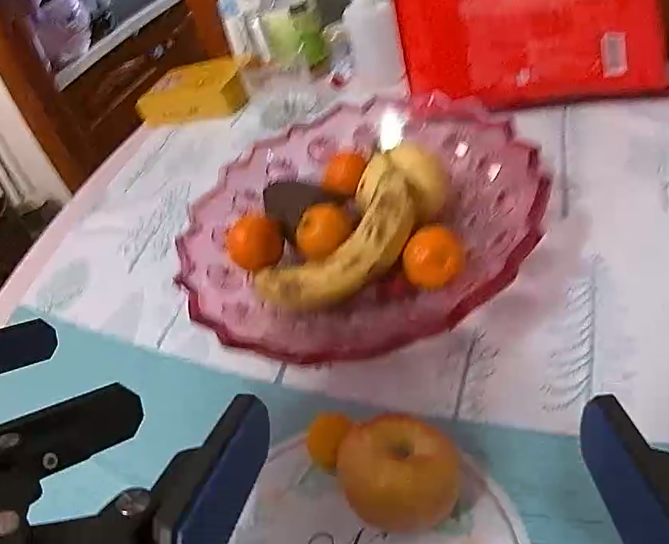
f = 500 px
From the lens, pixel column 149, row 180 is about 24 inches away.
Relative to the camera, pixel column 133, row 272 sits at a depth of 19 inches.
Along the camera's viewing axis, pixel column 45, row 211 is 57 inches out.
Comparing how far pixel column 629, row 493 and pixel column 101, row 226 are from the camera, the nearer is pixel column 629, row 493.
The scene depth at pixel column 340, row 518 is 10 inches.
